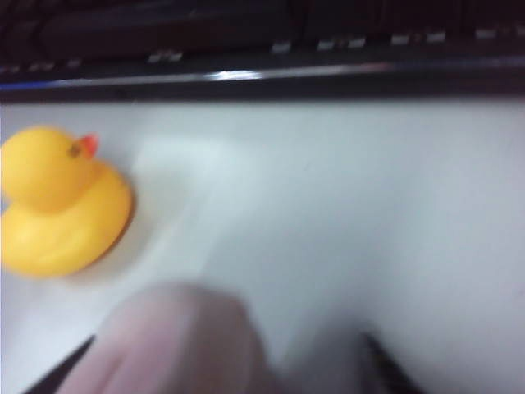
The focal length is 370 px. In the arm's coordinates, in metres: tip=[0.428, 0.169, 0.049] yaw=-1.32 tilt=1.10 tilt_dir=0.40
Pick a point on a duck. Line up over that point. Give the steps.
Duck: at (57, 206)
Where the gripper would land: (253, 350)
Gap right in the image ≈ -0.062 m
Gap up in the image ≈ 0.043 m
Image right, in the arm's axes = (cos(yaw), sin(yaw)) = (cos(-1.32), sin(-1.32)) = (0.248, -0.969)
Image up, in the arm's axes = (-sin(yaw), cos(yaw)) = (0.969, 0.248)
Move = gap right × image right + gap up × image up = -0.062 × (0.248, -0.969) + 0.043 × (0.969, 0.248) = (0.026, 0.071) m
Target = tip + move = (0.428, 0.169) + (0.026, 0.071) = (0.454, 0.240) m
Length of the move = √(0.026² + 0.071²) = 0.076 m
Lined up before the move (within 0.02 m)? 0.076 ≥ 0.02, so no
